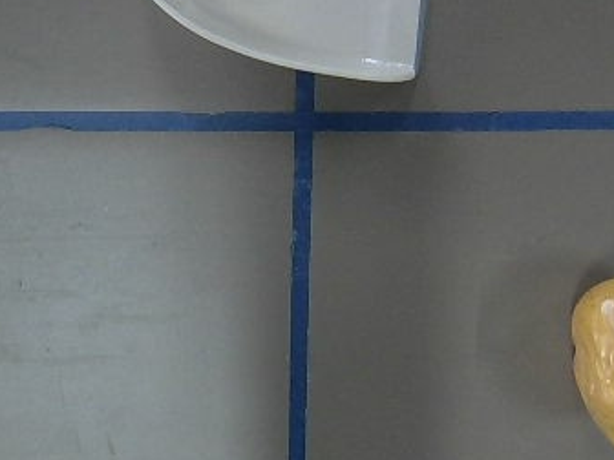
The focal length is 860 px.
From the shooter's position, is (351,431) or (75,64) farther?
(351,431)

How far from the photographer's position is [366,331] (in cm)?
46.8

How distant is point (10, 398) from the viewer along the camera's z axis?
0.455 meters

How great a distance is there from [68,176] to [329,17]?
15.6 cm

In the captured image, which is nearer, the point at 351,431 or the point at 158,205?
the point at 158,205

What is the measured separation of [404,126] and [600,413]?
0.178m

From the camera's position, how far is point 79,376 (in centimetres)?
45.7

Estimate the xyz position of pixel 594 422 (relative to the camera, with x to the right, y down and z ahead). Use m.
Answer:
(0.162, 0.109, 0.489)

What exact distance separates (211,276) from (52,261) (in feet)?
0.279

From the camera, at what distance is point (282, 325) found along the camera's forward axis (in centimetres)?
46.3

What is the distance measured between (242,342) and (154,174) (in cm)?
10.2

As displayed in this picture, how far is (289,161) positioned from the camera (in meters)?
0.450

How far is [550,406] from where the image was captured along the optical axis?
0.485m

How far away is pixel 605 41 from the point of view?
0.456 m

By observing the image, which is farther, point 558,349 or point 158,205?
point 558,349

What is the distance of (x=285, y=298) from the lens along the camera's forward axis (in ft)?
1.512

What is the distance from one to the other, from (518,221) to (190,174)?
0.576ft

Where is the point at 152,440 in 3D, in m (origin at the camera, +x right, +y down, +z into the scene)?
(-0.086, 0.118, 0.466)

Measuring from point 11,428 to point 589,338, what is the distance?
0.313 metres

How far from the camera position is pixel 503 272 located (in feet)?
1.542

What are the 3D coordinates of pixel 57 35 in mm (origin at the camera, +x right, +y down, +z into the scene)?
(-126, -98, 429)
